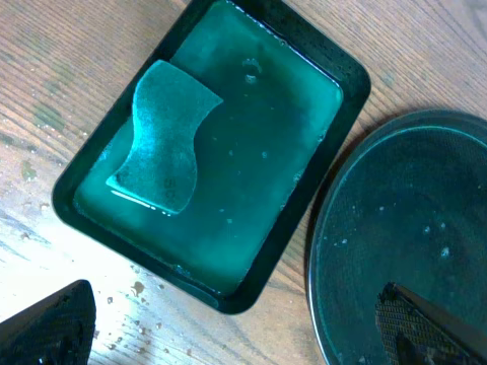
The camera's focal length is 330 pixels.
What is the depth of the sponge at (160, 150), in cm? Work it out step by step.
True size ≈ 11.7 cm
Opposite edges: (143, 205), (186, 73)
Size in pixels = √((186 - 143)² + (205 - 73)²) = 139 px
Distance from the camera = focal length × true size / size in pixels = 330 × 11.7 / 139 = 27.8 cm
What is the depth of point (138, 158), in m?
0.269
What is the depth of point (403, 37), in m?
0.387
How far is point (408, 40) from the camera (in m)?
0.388
